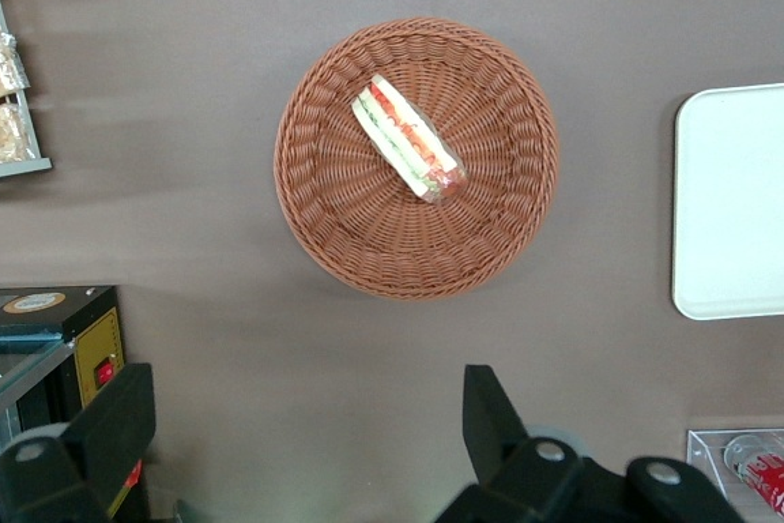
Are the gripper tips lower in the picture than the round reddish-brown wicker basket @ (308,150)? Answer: yes
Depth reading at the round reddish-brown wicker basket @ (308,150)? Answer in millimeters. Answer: 585 mm
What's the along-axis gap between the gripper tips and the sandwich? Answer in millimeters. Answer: 354 mm
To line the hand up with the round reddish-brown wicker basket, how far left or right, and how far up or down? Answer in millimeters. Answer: left: 34 mm and up: 39 mm
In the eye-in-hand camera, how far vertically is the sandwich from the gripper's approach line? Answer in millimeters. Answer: up: 56 mm
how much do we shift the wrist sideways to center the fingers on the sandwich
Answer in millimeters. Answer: right: 66 mm
